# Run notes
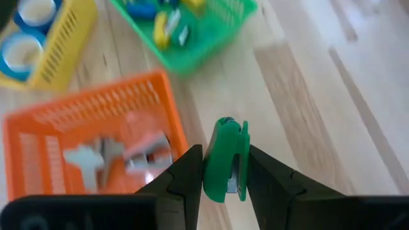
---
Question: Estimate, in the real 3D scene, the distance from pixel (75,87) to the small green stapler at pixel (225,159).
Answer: 238 millimetres.

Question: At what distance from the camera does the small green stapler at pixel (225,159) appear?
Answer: 92 millimetres.

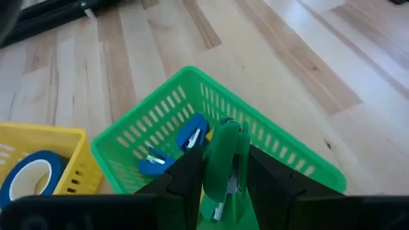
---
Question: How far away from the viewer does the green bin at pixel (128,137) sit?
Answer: 185 millimetres.

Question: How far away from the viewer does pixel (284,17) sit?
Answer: 286 millimetres.

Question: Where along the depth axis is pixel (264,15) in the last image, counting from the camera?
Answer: 296 millimetres.

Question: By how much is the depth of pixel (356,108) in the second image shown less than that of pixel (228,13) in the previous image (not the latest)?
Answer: 43 millimetres.

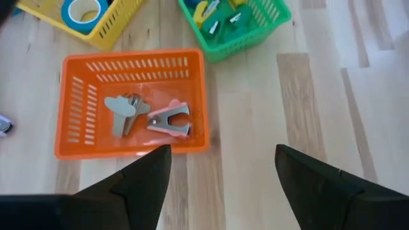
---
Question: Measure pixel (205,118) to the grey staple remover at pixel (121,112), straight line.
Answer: 94 millimetres.

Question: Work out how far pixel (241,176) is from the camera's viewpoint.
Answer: 254 millimetres.

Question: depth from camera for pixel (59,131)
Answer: 206 millimetres.

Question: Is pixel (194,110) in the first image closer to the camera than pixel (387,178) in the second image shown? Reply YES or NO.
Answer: NO.

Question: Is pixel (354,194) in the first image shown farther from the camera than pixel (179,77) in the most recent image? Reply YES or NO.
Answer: NO.

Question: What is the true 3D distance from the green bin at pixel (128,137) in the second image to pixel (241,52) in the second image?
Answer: 174 millimetres.

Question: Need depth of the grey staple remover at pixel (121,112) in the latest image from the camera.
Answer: 228 millimetres.

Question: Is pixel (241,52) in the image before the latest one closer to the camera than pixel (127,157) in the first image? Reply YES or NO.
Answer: NO.

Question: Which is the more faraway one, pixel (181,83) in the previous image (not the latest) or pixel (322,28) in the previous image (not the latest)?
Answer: Pixel (322,28) in the previous image (not the latest).

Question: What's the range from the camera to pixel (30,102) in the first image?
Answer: 248 millimetres.

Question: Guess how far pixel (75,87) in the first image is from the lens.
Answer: 251 millimetres.

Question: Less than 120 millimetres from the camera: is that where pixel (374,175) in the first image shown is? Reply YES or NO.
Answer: NO.

